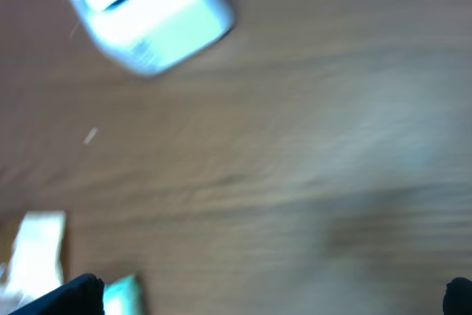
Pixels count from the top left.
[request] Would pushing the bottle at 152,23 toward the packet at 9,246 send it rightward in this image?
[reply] no
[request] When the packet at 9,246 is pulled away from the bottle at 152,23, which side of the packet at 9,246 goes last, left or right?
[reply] right
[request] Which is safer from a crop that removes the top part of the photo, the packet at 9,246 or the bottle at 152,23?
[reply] the packet
